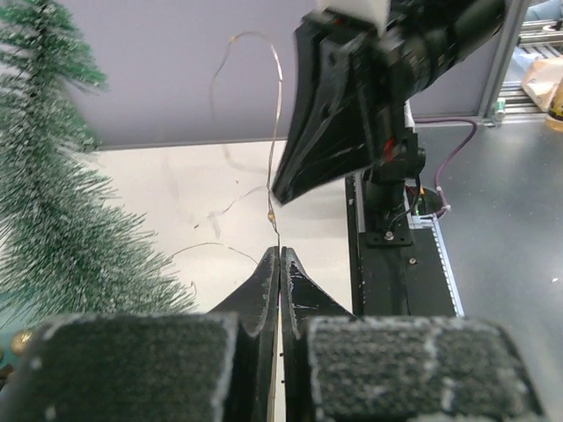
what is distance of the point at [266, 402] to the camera roughly 7.1 cm
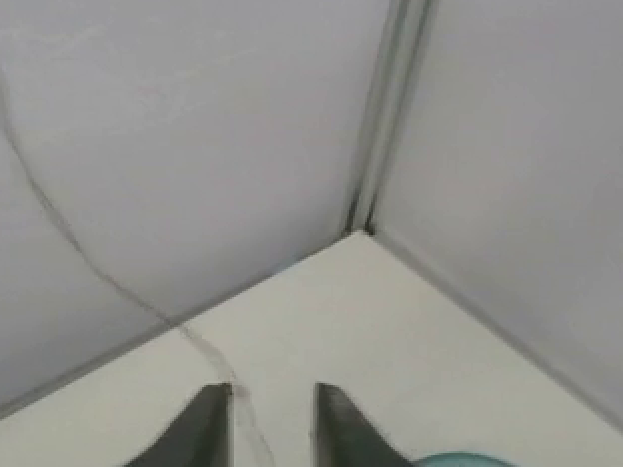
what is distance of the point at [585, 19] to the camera roughly 63.0 cm
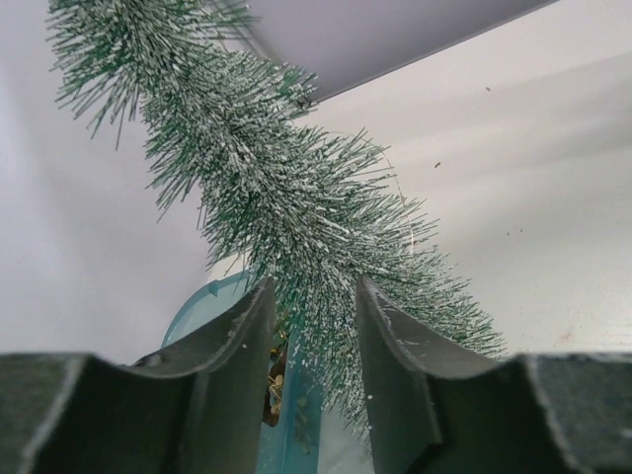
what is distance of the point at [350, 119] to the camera roughly 72.9 cm
